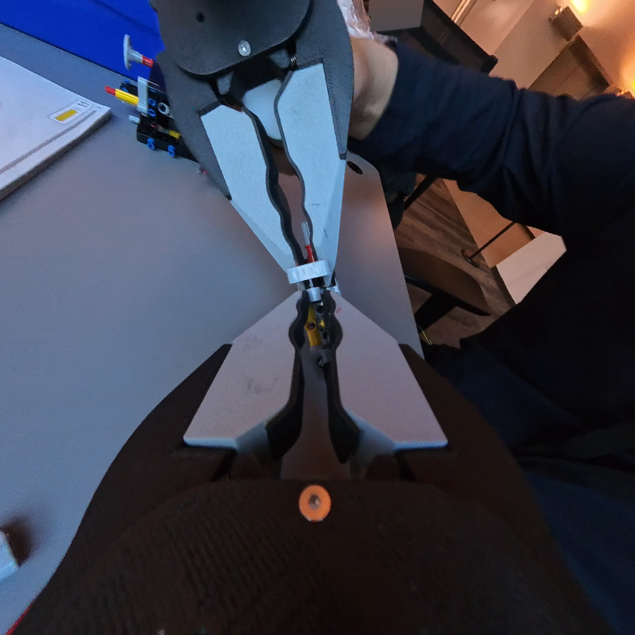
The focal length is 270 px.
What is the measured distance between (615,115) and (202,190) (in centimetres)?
38.3

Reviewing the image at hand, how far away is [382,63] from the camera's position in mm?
200

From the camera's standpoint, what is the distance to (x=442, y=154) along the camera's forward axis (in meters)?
0.280

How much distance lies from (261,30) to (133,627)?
187mm

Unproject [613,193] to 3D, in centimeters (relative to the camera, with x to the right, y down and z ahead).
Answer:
(27.4, -11.4, 24.7)

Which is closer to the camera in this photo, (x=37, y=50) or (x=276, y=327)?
(x=276, y=327)

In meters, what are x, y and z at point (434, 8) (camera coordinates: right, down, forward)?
(0.430, -1.133, 0.978)

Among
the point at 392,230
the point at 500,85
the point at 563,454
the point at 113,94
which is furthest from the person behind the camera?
the point at 392,230

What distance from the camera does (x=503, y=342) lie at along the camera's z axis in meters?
0.298

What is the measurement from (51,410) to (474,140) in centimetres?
39.1

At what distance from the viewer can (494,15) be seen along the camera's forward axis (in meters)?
4.008

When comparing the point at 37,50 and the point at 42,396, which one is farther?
the point at 37,50

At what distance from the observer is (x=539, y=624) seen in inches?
1.48

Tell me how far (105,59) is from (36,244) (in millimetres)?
253

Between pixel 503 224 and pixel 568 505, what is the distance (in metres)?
4.075

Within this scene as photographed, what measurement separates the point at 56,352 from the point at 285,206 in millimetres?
146

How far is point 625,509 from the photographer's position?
0.175 metres

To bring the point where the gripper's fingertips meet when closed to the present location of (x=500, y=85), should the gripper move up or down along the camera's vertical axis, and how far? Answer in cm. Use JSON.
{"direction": "up", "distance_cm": 21.2}

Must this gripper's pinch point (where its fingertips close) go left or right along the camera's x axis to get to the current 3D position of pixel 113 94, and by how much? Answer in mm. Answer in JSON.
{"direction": "left", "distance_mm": 175}

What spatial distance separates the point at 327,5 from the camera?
0.115 meters

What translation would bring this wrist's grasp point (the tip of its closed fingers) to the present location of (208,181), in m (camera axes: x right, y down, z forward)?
(-0.105, -0.116, 0.105)

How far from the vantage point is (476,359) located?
0.308m

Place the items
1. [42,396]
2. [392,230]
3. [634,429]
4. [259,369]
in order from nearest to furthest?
1. [259,369]
2. [42,396]
3. [634,429]
4. [392,230]

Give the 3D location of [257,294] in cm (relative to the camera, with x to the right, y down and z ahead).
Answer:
(-4.7, -1.8, 21.1)

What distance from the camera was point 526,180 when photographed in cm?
29.2

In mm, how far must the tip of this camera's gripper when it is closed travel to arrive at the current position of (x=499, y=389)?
235
